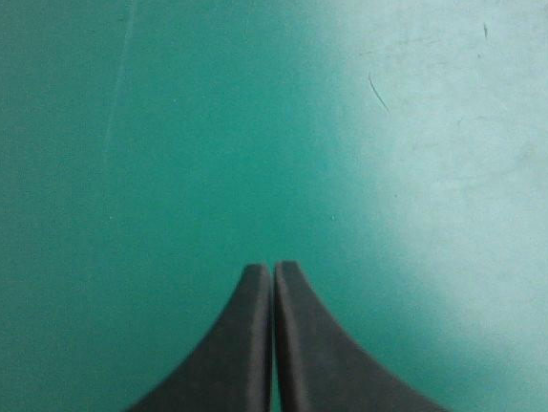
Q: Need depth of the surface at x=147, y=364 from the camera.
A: 0.221 meters
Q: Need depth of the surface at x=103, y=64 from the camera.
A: 0.256 meters
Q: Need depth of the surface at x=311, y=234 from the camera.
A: 0.211 meters
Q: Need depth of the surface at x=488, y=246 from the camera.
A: 0.192 meters
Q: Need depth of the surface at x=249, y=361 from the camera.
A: 0.076 meters
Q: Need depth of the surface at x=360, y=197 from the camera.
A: 0.208 meters
